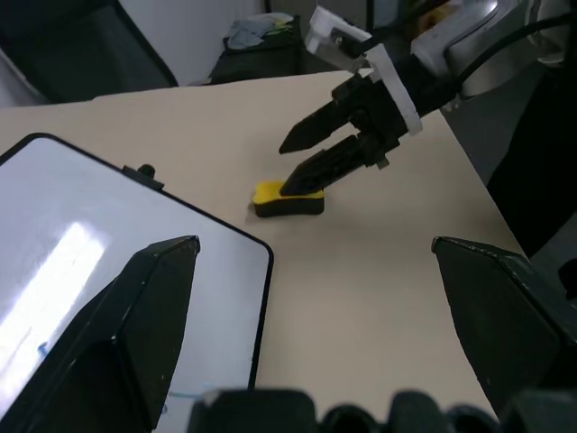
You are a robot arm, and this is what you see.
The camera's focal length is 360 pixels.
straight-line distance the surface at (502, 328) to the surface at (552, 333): 0.5 inches
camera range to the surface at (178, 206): 10.4 inches
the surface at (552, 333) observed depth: 2.3 inches
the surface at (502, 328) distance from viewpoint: 2.8 inches
